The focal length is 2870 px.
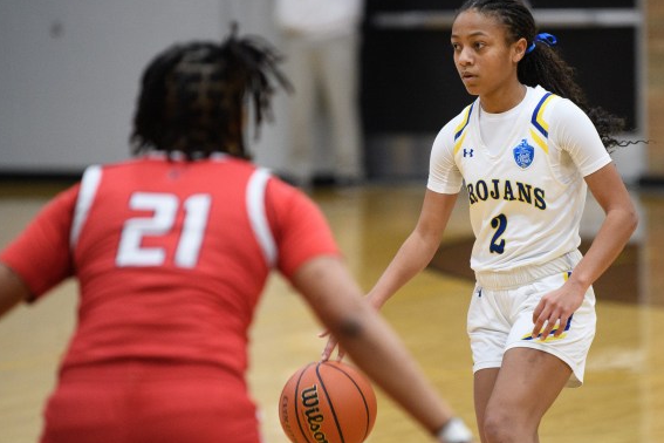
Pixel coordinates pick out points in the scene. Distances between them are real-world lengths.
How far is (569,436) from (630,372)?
2290mm

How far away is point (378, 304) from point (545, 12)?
2293 centimetres

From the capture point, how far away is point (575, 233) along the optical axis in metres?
8.43

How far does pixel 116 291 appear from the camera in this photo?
5192 millimetres

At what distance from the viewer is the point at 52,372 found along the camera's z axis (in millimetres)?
14423

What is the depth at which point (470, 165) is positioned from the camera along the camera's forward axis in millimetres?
8640

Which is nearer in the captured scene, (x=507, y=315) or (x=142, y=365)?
(x=142, y=365)

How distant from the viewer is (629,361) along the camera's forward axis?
1453 centimetres

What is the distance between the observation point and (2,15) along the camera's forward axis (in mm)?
33638

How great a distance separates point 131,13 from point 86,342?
2786cm

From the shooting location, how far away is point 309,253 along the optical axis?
5.18 m

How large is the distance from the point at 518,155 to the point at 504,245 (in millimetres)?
269

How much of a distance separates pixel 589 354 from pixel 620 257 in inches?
276

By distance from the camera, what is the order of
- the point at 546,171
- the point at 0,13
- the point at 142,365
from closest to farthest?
1. the point at 142,365
2. the point at 546,171
3. the point at 0,13

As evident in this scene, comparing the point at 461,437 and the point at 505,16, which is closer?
the point at 461,437

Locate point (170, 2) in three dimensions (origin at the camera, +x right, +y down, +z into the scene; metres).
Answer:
(-1.83, -2.47, 32.48)

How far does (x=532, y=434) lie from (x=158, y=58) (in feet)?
8.66

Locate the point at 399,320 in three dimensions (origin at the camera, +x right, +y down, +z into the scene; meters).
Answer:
(0.40, 0.58, 16.97)

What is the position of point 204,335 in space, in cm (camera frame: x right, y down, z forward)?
(-23, 20, 514)

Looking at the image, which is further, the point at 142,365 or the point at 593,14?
the point at 593,14

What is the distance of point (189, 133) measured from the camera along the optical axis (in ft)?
17.9

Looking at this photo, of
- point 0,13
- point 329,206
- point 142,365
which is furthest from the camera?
point 0,13

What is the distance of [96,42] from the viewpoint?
33.2 meters
